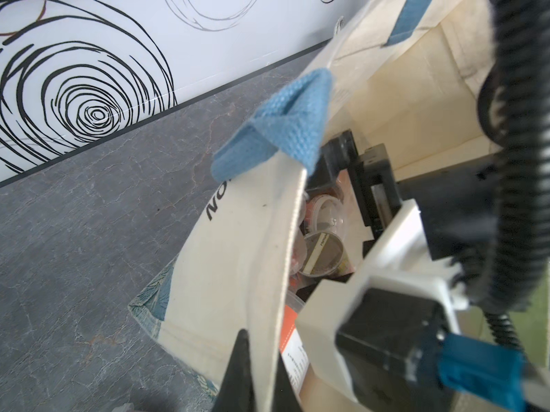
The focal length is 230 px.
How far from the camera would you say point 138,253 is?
31.7 cm

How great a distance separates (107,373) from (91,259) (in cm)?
14.0

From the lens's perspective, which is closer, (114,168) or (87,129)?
(114,168)

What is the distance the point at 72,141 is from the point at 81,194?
0.397 feet

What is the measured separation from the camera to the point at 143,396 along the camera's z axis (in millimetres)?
251

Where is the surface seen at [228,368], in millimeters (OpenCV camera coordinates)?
(-15, 47, 69)

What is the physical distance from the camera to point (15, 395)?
0.234m

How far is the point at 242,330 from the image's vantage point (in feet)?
0.284

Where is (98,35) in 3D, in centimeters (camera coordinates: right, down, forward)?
(-26.5, -23.9, 32.4)

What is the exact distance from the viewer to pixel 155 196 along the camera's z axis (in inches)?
14.09

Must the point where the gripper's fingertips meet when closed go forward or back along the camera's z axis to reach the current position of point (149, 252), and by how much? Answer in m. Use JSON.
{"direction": "forward", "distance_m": 0.225}

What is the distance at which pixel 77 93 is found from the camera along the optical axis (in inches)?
13.95

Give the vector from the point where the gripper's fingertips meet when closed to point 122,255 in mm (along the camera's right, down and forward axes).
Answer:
(-213, 16, 219)

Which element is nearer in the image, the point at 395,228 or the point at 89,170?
the point at 395,228

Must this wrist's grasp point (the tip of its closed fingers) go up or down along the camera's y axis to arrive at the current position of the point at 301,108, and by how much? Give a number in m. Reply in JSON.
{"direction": "up", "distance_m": 0.081}

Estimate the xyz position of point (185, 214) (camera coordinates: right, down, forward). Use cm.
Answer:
(-14.3, 1.2, 35.1)

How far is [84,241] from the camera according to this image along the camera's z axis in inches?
12.36

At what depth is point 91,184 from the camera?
35.3cm

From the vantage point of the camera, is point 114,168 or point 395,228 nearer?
point 395,228

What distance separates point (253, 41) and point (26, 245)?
0.526 metres

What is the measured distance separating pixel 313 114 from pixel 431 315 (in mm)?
74

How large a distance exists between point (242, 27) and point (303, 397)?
0.548 meters

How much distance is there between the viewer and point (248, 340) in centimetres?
8.2

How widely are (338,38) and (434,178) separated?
88mm

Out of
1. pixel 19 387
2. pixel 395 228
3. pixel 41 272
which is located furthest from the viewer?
pixel 41 272

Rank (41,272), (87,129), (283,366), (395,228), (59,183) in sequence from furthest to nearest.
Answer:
(87,129) > (59,183) > (41,272) > (395,228) > (283,366)

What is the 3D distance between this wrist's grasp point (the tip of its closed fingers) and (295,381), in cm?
10.0
